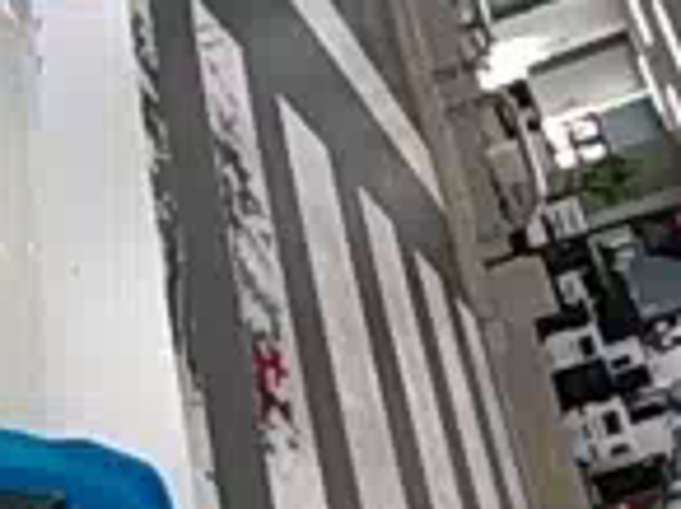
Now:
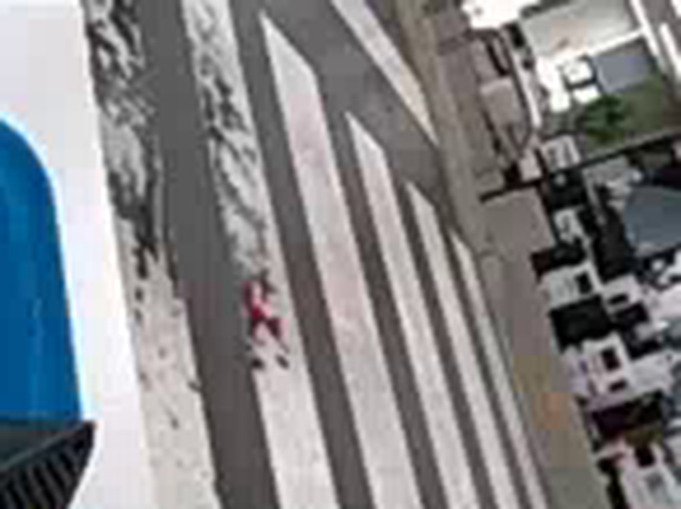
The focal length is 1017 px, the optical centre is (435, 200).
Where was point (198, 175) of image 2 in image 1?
[217, 263]
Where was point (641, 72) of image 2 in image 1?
[647, 130]
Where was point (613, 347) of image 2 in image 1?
[615, 411]
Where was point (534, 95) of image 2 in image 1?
[539, 157]
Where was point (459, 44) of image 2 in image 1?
[468, 110]
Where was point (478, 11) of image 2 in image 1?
[487, 73]
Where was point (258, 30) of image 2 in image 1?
[277, 118]
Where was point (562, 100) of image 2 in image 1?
[568, 157]
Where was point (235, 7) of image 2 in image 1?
[255, 94]
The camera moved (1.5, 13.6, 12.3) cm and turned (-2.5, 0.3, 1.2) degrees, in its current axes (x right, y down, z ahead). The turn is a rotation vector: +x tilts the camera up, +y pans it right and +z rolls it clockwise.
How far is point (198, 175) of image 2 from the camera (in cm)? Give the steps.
Same point in image 1: (217, 263)
Lens distortion: small
Without the rotation = (217, 263) rotated by (2.5, -0.3, -1.2) degrees = (213, 223)
Shift in y = 223 − 175 = 48 px
Pixels from centre = 223 − 200 = 23 px
Depth = (focal length × move down − pixels from centre × move ahead) / shift = (1017 × 13.6 − 23 × 12.3) / 48 = (13831.2 − 282.9) / 48 = 13548.3 / 48 = 282.3 cm
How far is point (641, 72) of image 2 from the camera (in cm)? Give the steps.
Same point in image 1: (647, 130)
Lens distortion: small
Without the rotation = (647, 130) rotated by (2.5, -0.3, -1.2) degrees = (640, 81)
Shift in y = 81 − 72 = 9 px, too small to triangulate
Depth ≈ 761.2 cm
